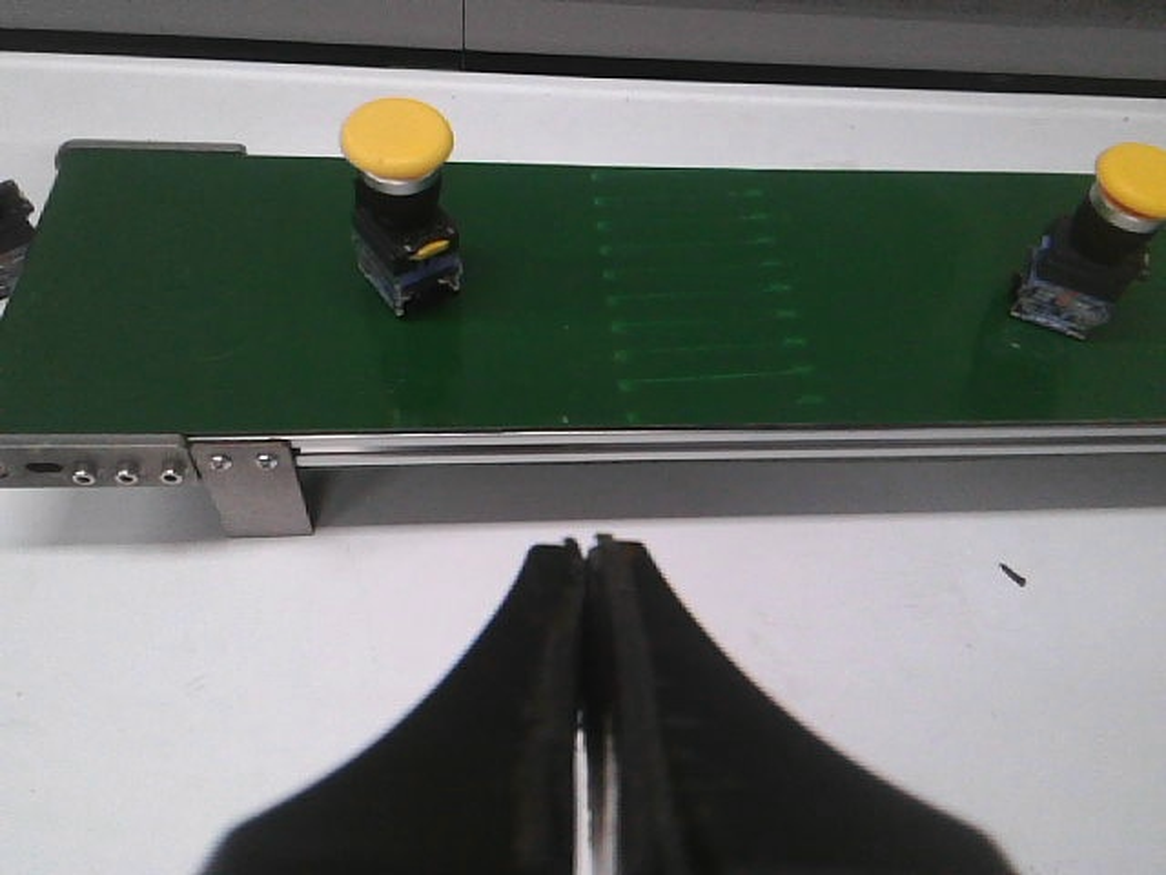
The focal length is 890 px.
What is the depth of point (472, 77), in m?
0.56
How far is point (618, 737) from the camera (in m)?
0.08
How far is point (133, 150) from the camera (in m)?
0.39
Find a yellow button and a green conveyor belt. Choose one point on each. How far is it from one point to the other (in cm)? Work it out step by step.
Yellow button: at (394, 137), depth ≈ 30.3 cm
Green conveyor belt: at (192, 299), depth ≈ 34.6 cm
Gap across the image ≈ 10.0 cm
Depth gap = 34.6 − 30.3 = 4.3 cm
Distance = √(gap across the image² + depth gap²) = √(10.0² + 4.3²) = 10.9 cm
